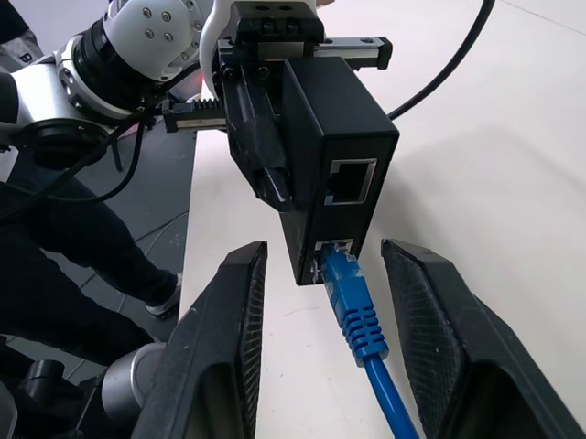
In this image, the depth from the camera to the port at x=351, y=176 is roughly 102 mm.
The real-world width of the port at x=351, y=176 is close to 13 mm.
